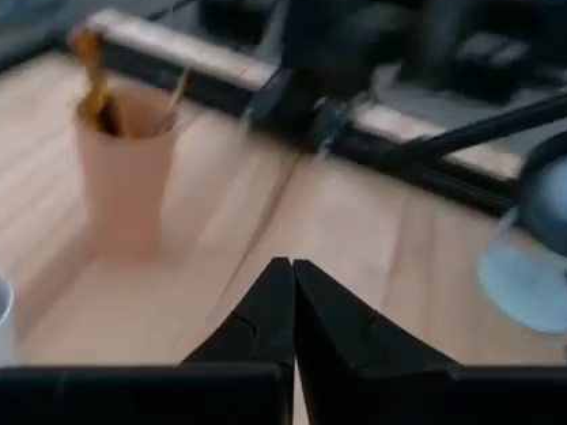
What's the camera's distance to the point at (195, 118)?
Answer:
22.5 inches
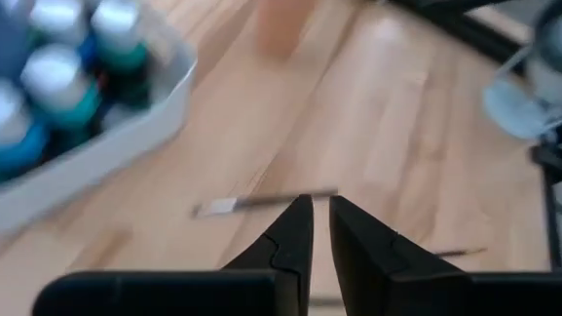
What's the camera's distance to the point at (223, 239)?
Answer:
10.7 inches
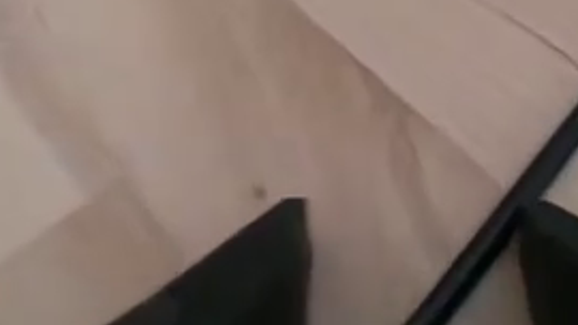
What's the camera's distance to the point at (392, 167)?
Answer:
3.6 inches
